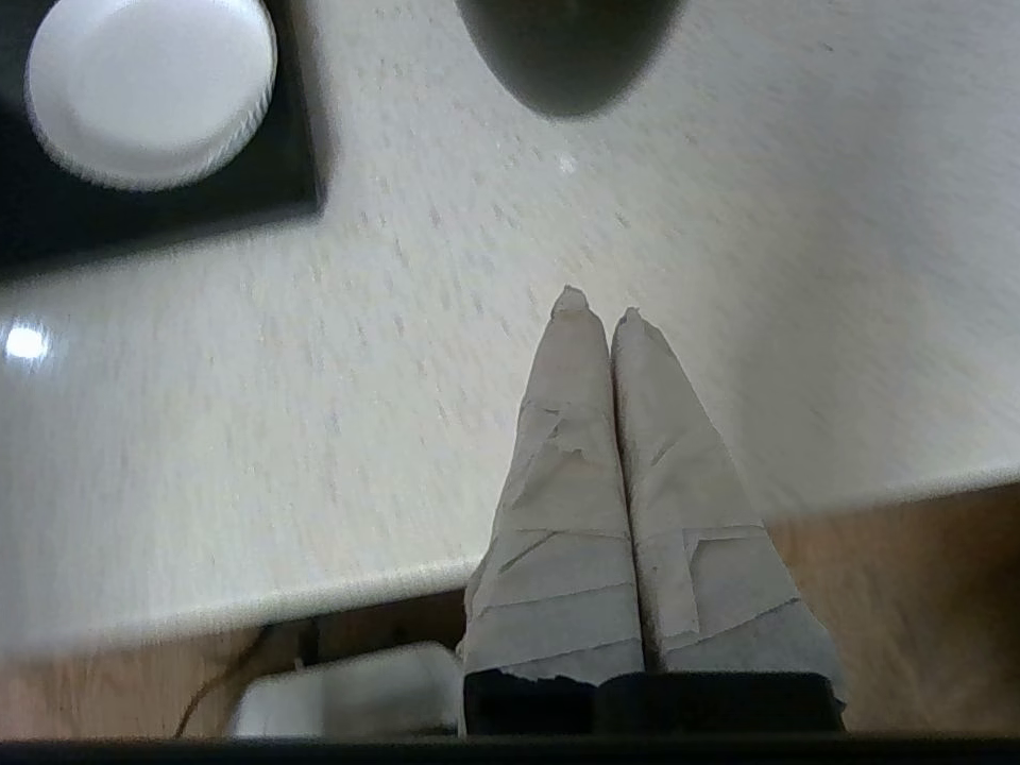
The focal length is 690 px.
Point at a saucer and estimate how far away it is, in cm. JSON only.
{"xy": [150, 89], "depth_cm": 28.9}
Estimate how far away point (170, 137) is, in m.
0.286
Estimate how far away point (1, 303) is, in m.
0.280
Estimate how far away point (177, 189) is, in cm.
28.2
